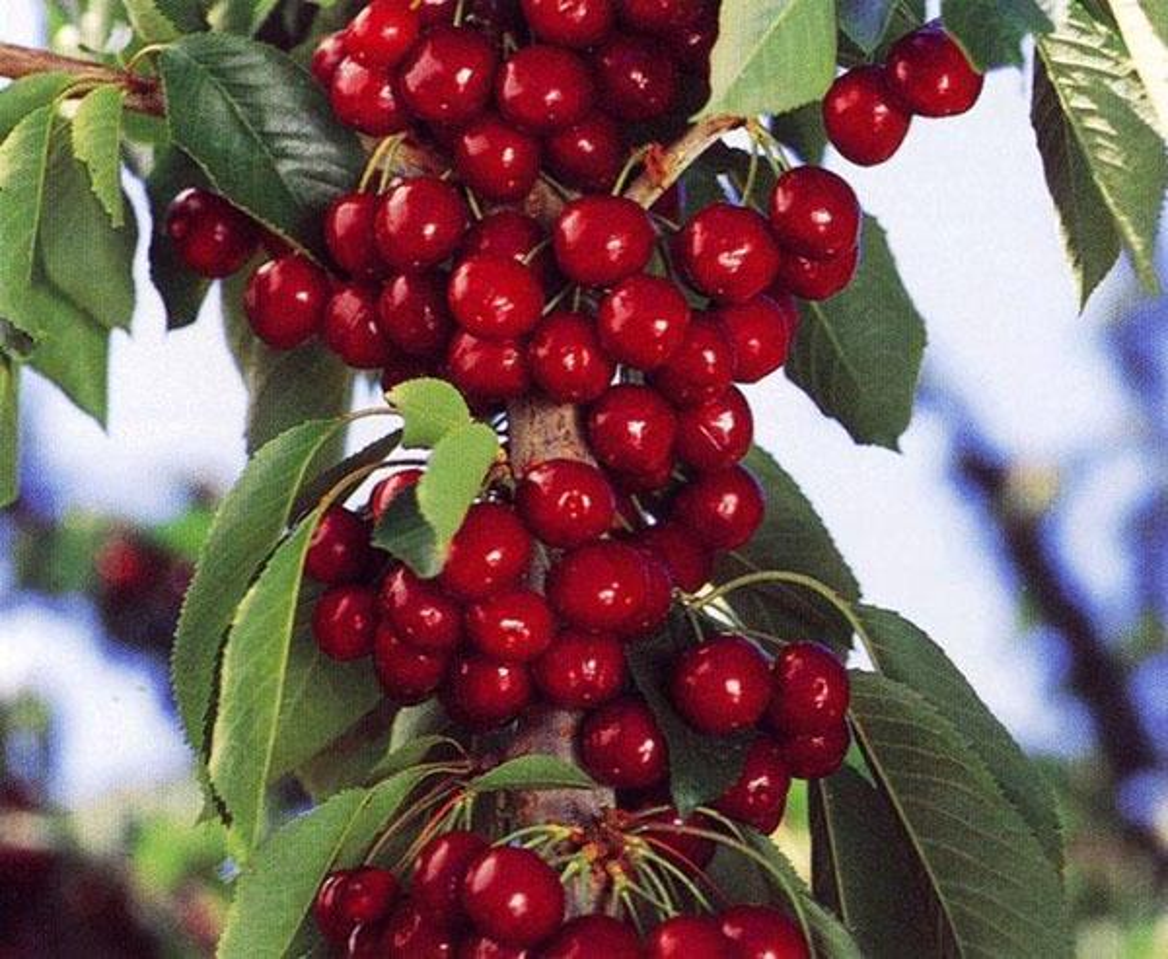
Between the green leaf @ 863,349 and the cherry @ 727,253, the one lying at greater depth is the green leaf.
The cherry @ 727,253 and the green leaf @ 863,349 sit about 14 centimeters from each other.
